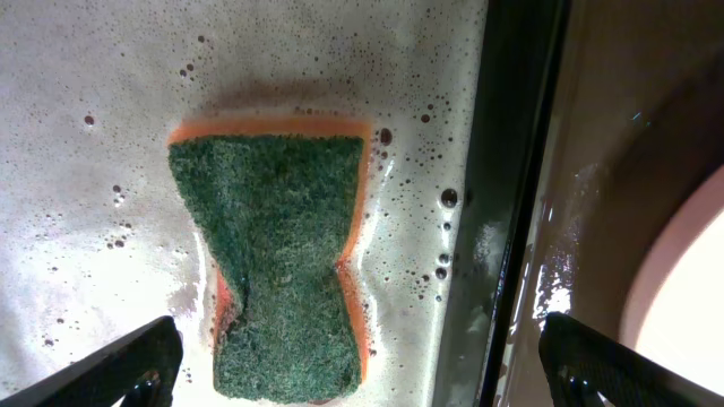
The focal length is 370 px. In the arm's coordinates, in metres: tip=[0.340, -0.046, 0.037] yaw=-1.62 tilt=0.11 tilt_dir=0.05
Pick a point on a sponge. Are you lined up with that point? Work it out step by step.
Sponge: at (269, 185)
Where the gripper would land: (361, 277)
Offset right in the image ≈ -0.023 m
Offset up in the image ≈ 0.037 m
Image right, in the arm's axes = (cos(yaw), sin(yaw)) = (cos(-1.62), sin(-1.62)) = (-0.049, -0.999)
Image up, in the arm's axes = (-sin(yaw), cos(yaw)) = (0.999, -0.049)
Move = offset right * image right + offset up * image up = -0.023 * (-0.049, -0.999) + 0.037 * (0.999, -0.049) = (0.038, 0.021) m
Goal = tip + move = (0.340, -0.046) + (0.038, 0.021) = (0.378, -0.025) m
Length of the move = sqrt(0.038^2 + 0.021^2) = 0.043 m
Lined up (within 0.02 m)? 0.043 >= 0.02, so no
